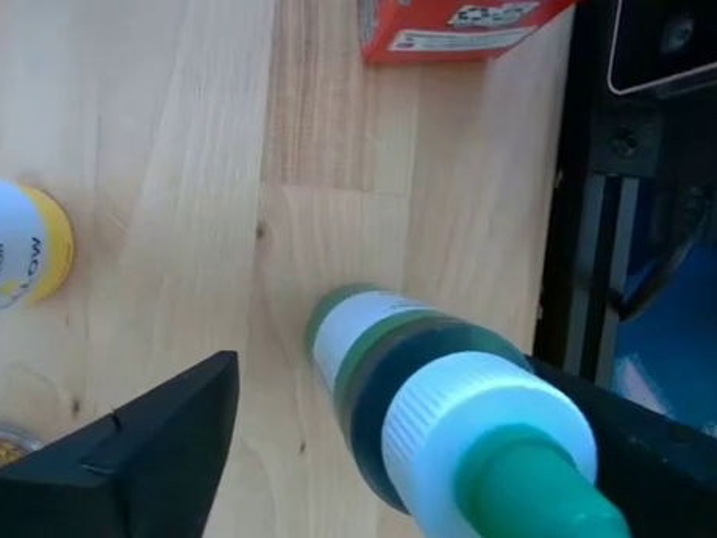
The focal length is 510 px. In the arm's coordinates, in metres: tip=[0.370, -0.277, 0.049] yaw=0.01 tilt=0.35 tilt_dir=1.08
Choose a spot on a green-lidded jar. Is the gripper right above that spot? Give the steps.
Green-lidded jar: pixel (469, 438)
Spot straight below the gripper: (370, 374)
Error right in the picture: about 0.002 m
Error up in the picture: about 0.001 m
Picture right, in the arm's axes = (cos(yaw), sin(yaw)) = (cos(0.01), sin(0.01)) = (1.000, 0.010)
Picture up, in the arm's axes = (-sin(yaw), cos(yaw)) = (-0.010, 1.000)
Move = error right * picture right + error up * picture up = 0.002 * (1.000, 0.010) + 0.001 * (-0.010, 1.000) = (0.002, 0.001) m
Target = tip + move = (0.370, -0.277) + (0.002, 0.001) = (0.372, -0.276) m
Length of the move = sqrt(0.002^2 + 0.001^2) = 0.002 m
Lined up (within 0.02 m)? 0.002 < 0.02, so yes
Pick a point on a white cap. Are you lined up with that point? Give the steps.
White cap: pixel (469, 393)
Spot straight below the gripper: (370, 374)
Error right in the picture: about 0.002 m
Error up in the picture: about 0.007 m (as if seen from straight overhead; perspective puts the point's pixel below the landing spot)
Picture right, in the arm's axes = (cos(yaw), sin(yaw)) = (cos(0.01), sin(0.01)) = (1.000, 0.010)
Picture up, in the arm's axes = (-sin(yaw), cos(yaw)) = (-0.010, 1.000)
Move = error right * picture right + error up * picture up = 0.002 * (1.000, 0.010) + 0.007 * (-0.010, 1.000) = (0.002, 0.007) m
Target = tip + move = (0.370, -0.277) + (0.002, 0.007) = (0.372, -0.270) m
Length of the move = sqrt(0.002^2 + 0.007^2) = 0.007 m
Lined up (within 0.02 m)? 0.007 < 0.02, so yes
